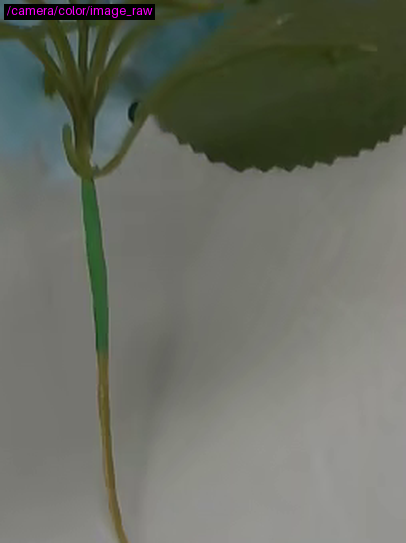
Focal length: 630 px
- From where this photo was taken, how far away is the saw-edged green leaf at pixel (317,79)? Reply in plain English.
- The saw-edged green leaf at pixel (317,79) lies at roughly 0.188 metres from the camera.
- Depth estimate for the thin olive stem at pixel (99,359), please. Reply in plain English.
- The thin olive stem at pixel (99,359) lies at roughly 0.193 metres from the camera.
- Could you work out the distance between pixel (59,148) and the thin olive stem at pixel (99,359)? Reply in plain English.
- The vector from pixel (59,148) to the thin olive stem at pixel (99,359) has a length of 0.066 metres.
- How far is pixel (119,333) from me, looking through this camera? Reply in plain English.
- The distance between the lens and pixel (119,333) is 0.193 metres.
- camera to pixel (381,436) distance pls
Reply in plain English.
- The distance between the lens and pixel (381,436) is 0.195 metres.
